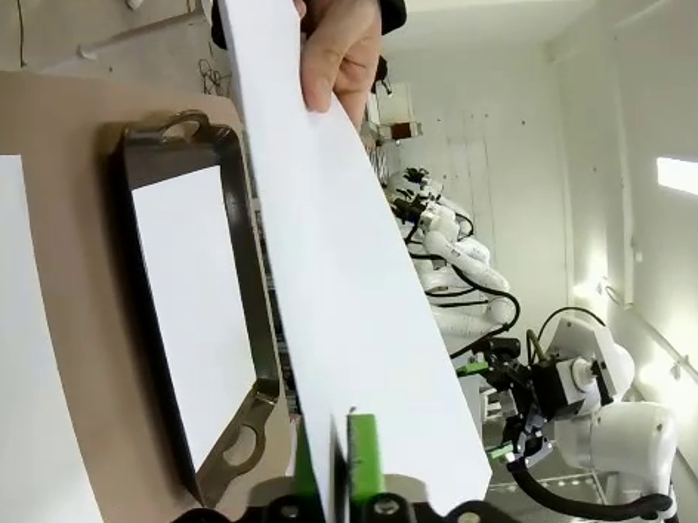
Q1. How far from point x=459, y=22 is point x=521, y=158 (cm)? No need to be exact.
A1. ~122 centimetres

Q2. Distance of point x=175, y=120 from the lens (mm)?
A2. ~529 millimetres

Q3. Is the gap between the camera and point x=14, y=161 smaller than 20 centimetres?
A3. Nope

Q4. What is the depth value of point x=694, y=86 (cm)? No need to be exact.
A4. ~227 centimetres

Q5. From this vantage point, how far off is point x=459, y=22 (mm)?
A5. ~3412 millimetres

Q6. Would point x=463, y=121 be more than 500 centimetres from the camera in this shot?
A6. Nope

